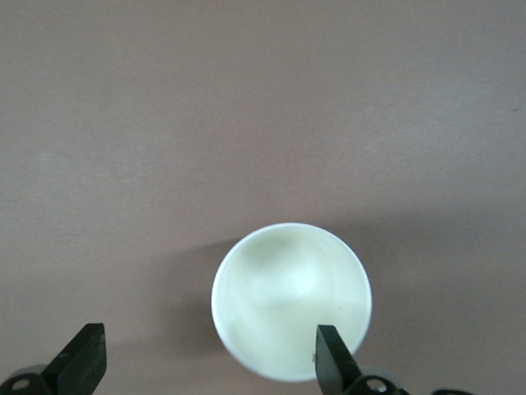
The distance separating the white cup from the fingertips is 10.4cm.
